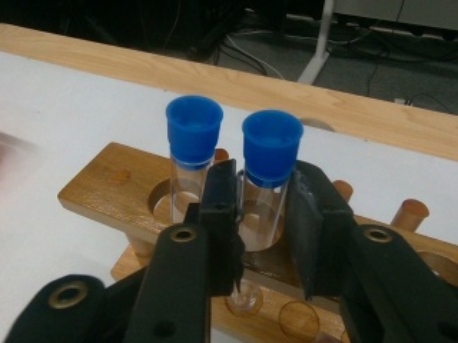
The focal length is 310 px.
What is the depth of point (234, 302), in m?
0.159
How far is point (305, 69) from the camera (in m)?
1.499
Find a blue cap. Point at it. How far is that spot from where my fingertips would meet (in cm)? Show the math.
Where the fingertips would meet: at (255, 194), depth ~ 11.2 cm
Blue cap: at (272, 129), depth ~ 7.9 cm
Ahead = object depth - fingertip depth = 7.9 - 11.2 = -3.3 cm
Right of the fingertips ~ 0.2 cm
Down from the fingertips ~ -1.9 cm
Distance = sqrt(ahead**2 + right**2 + down**2) = sqrt((-3.3)**2 + 0.2**2 + (-1.9)**2) = 3.8 cm
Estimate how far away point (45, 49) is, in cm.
43.9
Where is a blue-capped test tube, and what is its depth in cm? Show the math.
Pixel: (195, 113)
Opposite edges: (194, 96), (194, 202)
Apparent size = 202 - 96 = 106 px
True size ~ 3.2 cm
Depth = focal length * true size / apparent size = 310 * 3.2 / 106 = 9.4 cm
